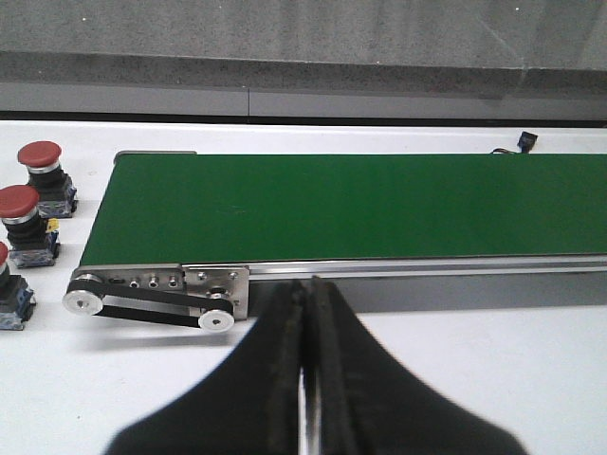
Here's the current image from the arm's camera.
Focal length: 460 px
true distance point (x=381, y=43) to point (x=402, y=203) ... 321 millimetres.
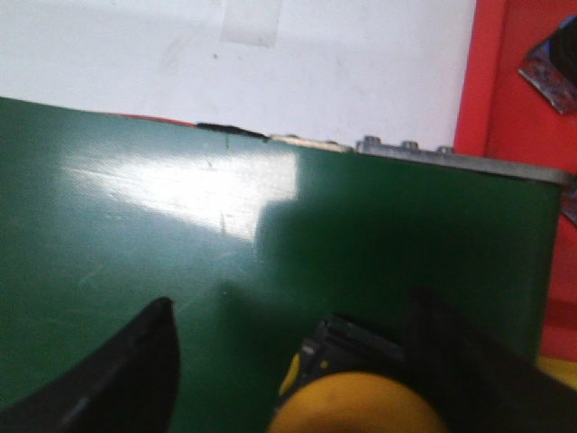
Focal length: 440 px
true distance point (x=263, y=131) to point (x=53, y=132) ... 104 millimetres.
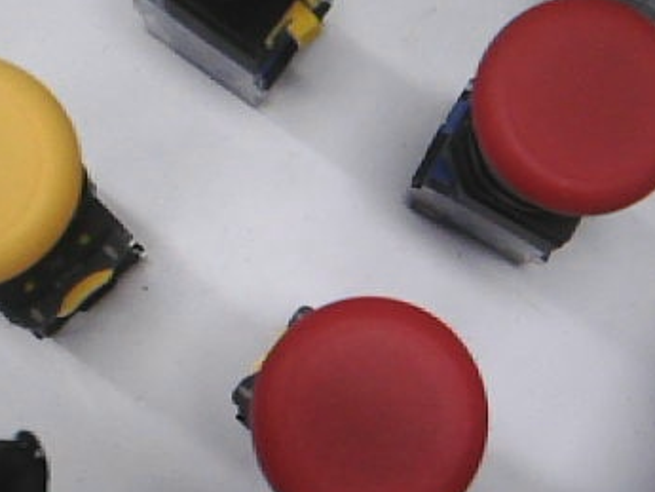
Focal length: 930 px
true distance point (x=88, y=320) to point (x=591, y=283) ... 122 millimetres.
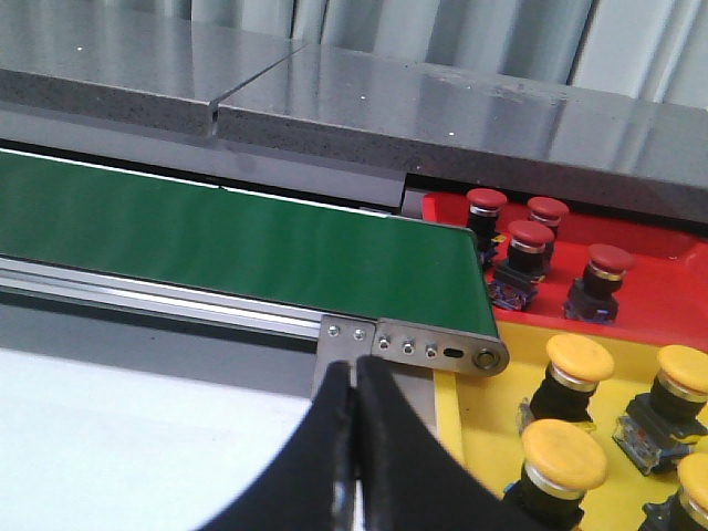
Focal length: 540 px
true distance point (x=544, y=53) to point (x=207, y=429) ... 1115 millimetres.
